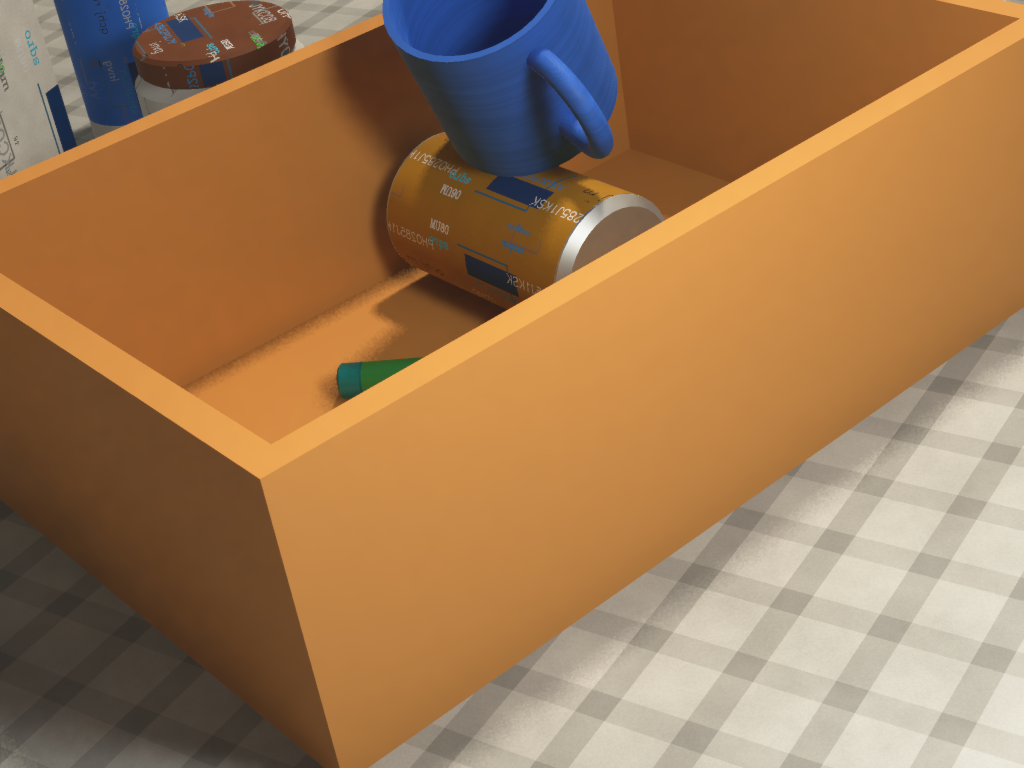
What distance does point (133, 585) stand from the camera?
2.080 feet

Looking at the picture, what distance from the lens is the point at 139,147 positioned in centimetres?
71.8

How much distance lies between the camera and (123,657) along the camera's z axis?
2.054 ft

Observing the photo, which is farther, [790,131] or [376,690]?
[790,131]

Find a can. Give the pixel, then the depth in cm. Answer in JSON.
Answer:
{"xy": [505, 223], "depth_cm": 73.5}

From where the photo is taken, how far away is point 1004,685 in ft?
1.81

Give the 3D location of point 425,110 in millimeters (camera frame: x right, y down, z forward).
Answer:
(-40, -126, 810)

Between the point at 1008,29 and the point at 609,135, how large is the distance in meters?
0.16

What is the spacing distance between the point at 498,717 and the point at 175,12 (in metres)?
0.75

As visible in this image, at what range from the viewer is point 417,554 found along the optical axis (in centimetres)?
54.4

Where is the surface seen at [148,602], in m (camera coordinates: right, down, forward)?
(-0.130, 0.078, 0.629)

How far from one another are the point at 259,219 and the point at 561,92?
0.16m

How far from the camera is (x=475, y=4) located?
0.76 meters

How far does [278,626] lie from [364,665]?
0.098 feet

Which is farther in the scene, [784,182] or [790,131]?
[790,131]

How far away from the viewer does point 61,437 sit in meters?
0.62

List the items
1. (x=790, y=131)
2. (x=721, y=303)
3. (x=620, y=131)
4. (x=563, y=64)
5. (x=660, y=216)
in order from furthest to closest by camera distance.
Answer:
(x=620, y=131) → (x=790, y=131) → (x=660, y=216) → (x=563, y=64) → (x=721, y=303)

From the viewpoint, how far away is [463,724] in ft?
1.88
